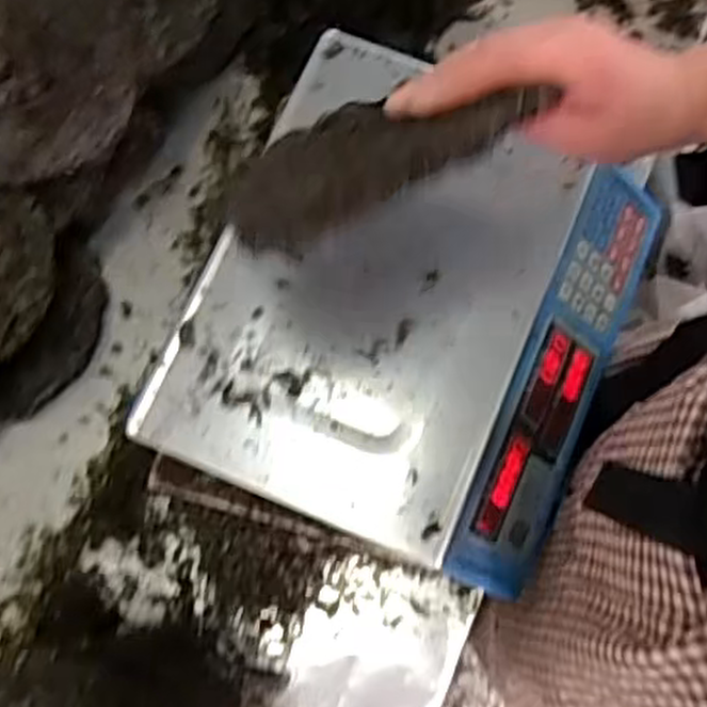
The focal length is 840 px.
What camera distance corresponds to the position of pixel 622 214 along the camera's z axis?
0.66 metres

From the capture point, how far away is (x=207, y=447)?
57.4 centimetres

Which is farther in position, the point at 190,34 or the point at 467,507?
the point at 190,34

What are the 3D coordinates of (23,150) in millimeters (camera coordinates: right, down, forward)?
(-284, -179, 725)

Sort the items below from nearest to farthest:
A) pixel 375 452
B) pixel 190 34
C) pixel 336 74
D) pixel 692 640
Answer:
pixel 692 640 → pixel 375 452 → pixel 336 74 → pixel 190 34

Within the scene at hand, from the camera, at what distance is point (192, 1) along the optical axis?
78.0cm

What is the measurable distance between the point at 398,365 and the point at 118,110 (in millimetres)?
350

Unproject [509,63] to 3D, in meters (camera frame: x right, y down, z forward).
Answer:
(0.080, -0.150, 0.413)

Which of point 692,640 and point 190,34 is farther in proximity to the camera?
point 190,34

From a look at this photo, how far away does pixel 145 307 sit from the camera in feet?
2.60

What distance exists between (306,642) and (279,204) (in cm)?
44.6

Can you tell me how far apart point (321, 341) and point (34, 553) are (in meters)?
0.35

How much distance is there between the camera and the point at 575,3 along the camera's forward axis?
2.787 feet

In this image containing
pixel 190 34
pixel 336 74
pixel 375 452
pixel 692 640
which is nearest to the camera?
pixel 692 640

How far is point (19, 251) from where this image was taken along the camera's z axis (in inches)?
28.34

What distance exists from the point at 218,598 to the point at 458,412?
0.988 ft

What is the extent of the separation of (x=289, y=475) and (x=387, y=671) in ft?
0.84

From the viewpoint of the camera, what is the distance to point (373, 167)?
1.349 feet

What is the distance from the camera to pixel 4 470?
2.555 feet

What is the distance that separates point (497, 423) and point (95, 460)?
14.93 inches

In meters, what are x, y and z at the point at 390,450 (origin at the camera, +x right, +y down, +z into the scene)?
(0.026, 0.061, 0.565)

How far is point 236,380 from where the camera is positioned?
58.0 cm
